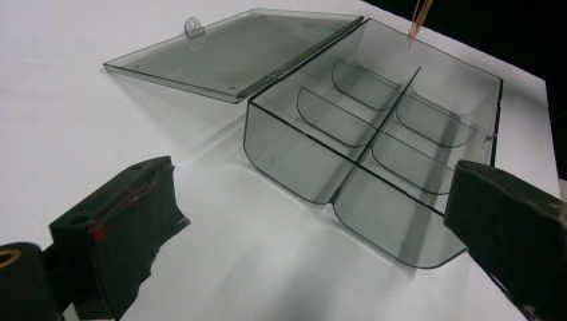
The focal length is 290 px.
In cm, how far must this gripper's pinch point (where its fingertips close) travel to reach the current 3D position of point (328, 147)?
2.6

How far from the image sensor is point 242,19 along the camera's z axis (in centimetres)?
30.8

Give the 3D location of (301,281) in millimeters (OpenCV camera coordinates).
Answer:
(9, 57, 136)

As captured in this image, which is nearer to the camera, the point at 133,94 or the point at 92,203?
the point at 92,203

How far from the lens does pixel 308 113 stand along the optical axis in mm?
216

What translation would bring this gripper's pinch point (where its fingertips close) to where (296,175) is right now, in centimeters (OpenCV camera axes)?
(-0.3, 0.2, 4.6)

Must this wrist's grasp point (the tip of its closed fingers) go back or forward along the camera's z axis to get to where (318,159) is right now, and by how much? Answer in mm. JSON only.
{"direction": "forward", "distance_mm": 28}

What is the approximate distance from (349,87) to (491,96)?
110 millimetres

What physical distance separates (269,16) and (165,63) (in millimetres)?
151

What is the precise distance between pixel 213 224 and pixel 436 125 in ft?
0.656

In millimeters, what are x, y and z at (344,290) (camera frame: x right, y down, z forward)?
(30, 62, 137)

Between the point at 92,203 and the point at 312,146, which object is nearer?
the point at 92,203

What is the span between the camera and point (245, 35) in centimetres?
28.4

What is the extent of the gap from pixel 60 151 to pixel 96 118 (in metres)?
0.030

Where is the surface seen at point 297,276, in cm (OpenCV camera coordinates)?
(0.7, 5.5, 13.7)

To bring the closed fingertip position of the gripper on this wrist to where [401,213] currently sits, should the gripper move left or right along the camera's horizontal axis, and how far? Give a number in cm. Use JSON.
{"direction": "right", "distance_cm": 4.4}

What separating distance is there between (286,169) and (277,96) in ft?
0.152

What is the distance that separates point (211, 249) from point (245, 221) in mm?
22

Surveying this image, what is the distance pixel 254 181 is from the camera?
0.555 ft

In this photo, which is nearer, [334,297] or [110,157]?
[334,297]

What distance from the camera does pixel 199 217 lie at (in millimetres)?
147

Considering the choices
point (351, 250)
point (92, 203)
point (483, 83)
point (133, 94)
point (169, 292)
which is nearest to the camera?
point (92, 203)

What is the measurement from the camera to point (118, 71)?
0.203m

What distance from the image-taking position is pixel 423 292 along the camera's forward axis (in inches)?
5.68

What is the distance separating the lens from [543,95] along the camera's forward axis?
1.106 ft

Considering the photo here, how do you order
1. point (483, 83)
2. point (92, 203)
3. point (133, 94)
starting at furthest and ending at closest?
1. point (483, 83)
2. point (133, 94)
3. point (92, 203)

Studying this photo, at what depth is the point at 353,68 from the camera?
0.897ft
